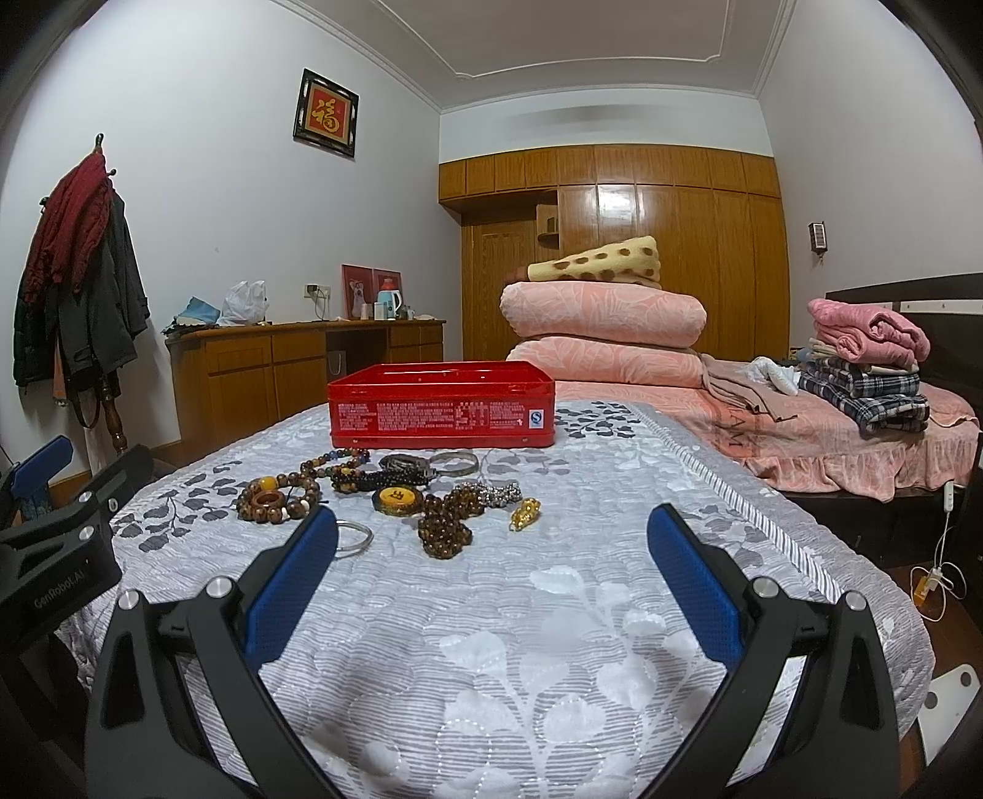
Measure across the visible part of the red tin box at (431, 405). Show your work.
Physical size ≈ 23.6 cm
Endpoints: (329, 406), (554, 404)
Apparent size = √((554 - 329)² + (406 - 404)²) = 225 px
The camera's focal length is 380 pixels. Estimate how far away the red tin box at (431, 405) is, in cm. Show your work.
Depth = focal length × physical size / apparent size = 380 × 23.6 / 225 = 39.9 cm
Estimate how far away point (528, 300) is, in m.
1.14
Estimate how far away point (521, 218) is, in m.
3.84
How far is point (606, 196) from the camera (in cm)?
305.8
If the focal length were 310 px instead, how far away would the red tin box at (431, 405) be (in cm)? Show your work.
Depth = focal length × physical size / apparent size = 310 × 23.6 / 225 = 32.5 cm
